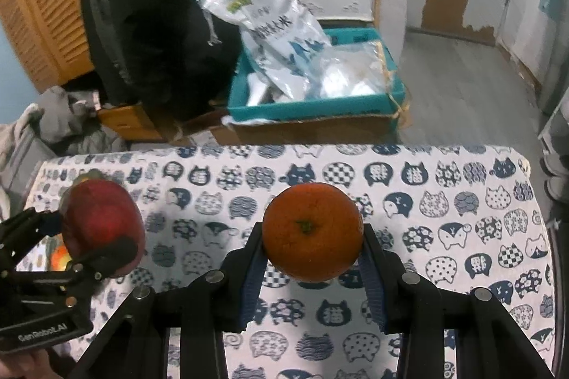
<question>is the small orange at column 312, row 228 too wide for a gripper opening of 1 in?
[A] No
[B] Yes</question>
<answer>[B]</answer>
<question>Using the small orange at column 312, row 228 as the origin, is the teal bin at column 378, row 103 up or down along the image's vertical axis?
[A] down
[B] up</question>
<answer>[B]</answer>
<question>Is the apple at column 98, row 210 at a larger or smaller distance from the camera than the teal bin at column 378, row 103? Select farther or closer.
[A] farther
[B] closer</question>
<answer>[B]</answer>
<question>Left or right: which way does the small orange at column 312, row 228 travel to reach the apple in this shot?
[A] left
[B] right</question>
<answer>[A]</answer>
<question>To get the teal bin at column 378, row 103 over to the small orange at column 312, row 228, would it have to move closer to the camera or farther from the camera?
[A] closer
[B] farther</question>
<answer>[A]</answer>
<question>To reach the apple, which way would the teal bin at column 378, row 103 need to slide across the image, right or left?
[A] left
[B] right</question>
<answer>[A]</answer>
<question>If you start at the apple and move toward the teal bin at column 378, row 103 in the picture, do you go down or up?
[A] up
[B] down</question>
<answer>[A]</answer>
